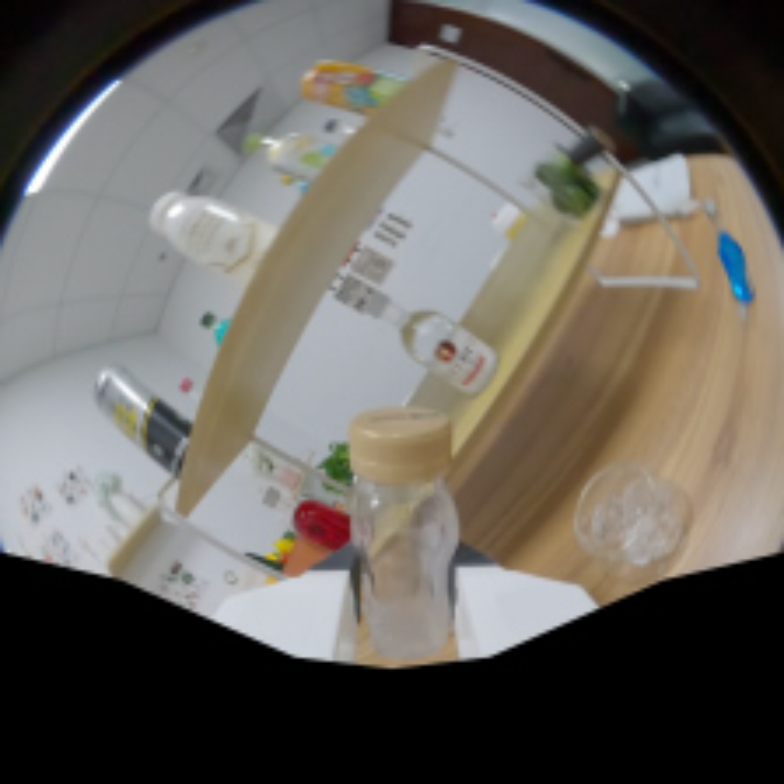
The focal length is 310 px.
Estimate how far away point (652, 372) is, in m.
0.221
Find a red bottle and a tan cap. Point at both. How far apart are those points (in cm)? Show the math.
Red bottle: at (313, 519), depth ≈ 23.7 cm
Tan cap: at (386, 446), depth ≈ 8.6 cm
Difference across the image ≈ 11.2 cm
Depth difference = 23.7 − 8.6 = 15.1 cm
Distance = √(difference across the image² + depth difference²) = √(11.2² + 15.1²) = 18.8 cm
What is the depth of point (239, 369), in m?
0.208
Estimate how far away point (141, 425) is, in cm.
20.2
